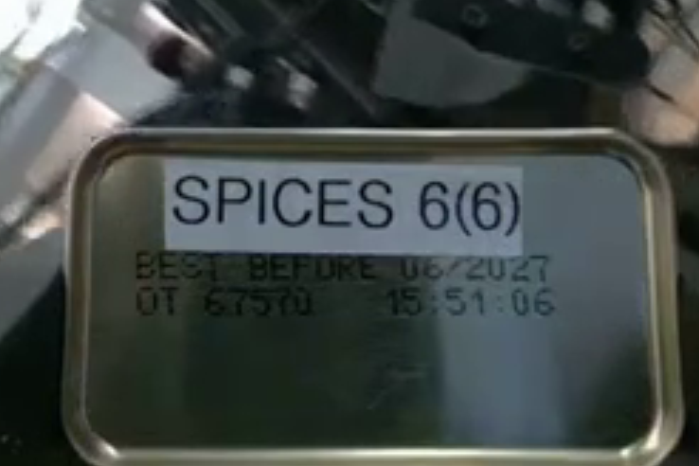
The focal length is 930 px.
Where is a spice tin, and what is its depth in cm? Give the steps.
Pixel: (376, 296)
Opposite edges: (66, 305), (677, 305)
Apparent span = 677 - 66 = 611 px
Real span: about 5.7 cm
Depth = focal length * real span / apparent span = 930 * 5.7 / 611 = 8.7 cm
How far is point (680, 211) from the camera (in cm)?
63.1
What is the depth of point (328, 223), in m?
0.089
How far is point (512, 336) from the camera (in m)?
0.087
